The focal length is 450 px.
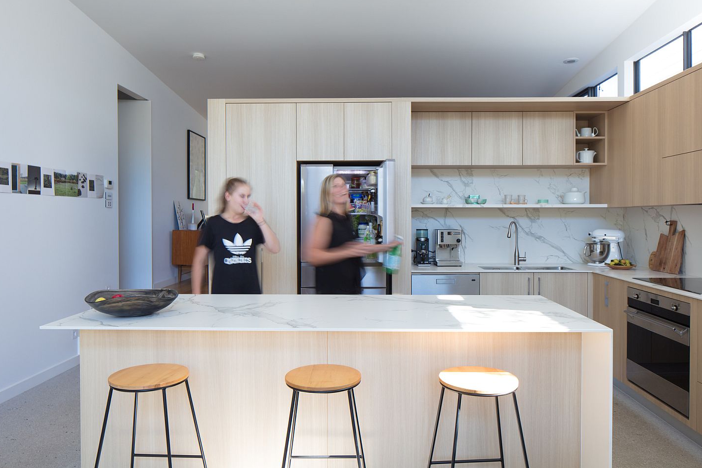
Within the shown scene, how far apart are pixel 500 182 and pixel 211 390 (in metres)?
3.62

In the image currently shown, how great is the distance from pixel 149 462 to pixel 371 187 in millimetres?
2539

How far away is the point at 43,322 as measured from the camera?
3.48m

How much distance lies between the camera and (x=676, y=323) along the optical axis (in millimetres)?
2688

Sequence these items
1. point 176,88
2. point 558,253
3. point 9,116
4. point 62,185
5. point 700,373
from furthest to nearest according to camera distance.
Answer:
point 176,88, point 558,253, point 62,185, point 9,116, point 700,373

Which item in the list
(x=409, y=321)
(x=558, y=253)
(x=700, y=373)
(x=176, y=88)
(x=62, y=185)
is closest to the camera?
(x=409, y=321)

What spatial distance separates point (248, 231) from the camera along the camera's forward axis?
2.68 meters

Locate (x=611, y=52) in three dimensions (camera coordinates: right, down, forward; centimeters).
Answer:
(247, -172, 419)

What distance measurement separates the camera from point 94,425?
2.06 m

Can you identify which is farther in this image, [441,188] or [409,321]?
[441,188]

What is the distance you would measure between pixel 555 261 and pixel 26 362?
472 centimetres

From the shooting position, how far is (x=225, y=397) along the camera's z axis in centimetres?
204

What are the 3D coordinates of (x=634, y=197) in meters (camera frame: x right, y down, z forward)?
(2.37, -0.31, 3.70)

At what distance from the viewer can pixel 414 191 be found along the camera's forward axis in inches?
183

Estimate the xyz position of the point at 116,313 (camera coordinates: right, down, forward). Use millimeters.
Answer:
(-1020, 346, 1952)

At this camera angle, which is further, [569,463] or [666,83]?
[666,83]

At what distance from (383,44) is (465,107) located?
1039 millimetres

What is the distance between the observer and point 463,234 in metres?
4.64

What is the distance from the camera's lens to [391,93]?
602cm

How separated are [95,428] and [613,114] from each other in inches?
179

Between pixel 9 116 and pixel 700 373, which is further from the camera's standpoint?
pixel 9 116

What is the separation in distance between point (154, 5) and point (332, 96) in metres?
2.84

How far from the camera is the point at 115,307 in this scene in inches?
76.3
